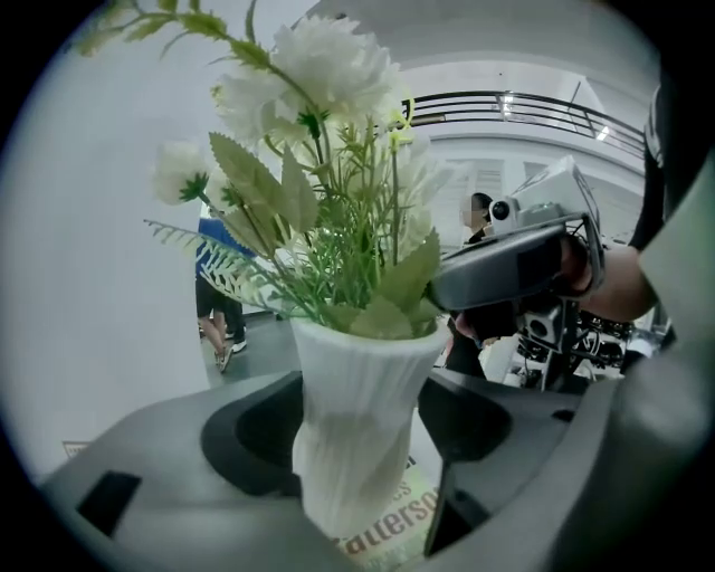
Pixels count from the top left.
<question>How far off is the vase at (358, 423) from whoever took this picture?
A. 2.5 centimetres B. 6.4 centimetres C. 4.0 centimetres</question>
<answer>B</answer>
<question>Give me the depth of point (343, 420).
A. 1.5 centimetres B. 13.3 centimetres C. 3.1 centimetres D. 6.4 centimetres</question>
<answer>D</answer>
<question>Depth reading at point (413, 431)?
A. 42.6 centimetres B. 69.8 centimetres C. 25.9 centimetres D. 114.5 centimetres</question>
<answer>C</answer>
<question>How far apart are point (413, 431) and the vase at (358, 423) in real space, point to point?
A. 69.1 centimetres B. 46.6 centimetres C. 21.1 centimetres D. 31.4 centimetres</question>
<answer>D</answer>
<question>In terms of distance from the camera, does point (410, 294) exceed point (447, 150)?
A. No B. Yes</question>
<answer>A</answer>
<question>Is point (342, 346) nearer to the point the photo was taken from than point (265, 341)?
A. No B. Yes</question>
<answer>B</answer>
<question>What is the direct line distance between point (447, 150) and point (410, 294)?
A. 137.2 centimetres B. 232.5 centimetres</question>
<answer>B</answer>
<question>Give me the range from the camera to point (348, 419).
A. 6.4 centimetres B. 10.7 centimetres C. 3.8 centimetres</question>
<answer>A</answer>
